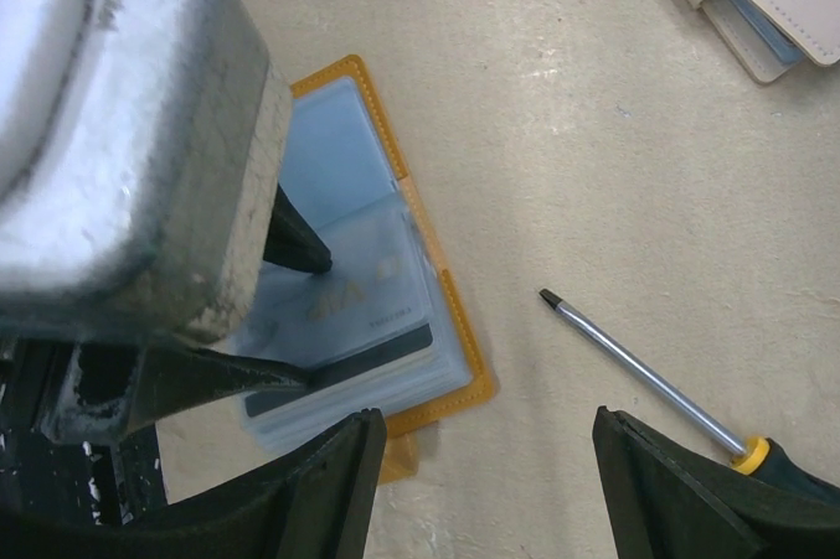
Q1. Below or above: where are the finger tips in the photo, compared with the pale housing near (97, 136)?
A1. below

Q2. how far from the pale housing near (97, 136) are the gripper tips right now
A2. approx. 4.5 in

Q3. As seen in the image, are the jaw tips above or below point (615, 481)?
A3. above

